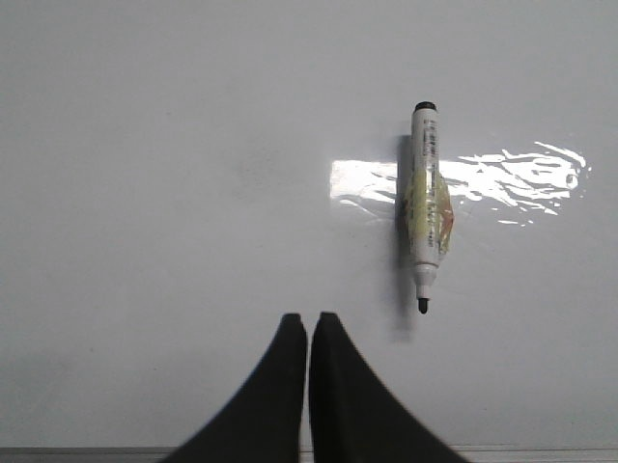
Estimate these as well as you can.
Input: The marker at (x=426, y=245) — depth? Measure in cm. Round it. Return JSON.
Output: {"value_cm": 26}
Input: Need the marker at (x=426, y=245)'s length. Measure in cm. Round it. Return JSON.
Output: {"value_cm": 12}
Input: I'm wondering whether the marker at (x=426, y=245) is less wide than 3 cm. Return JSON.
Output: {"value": true}
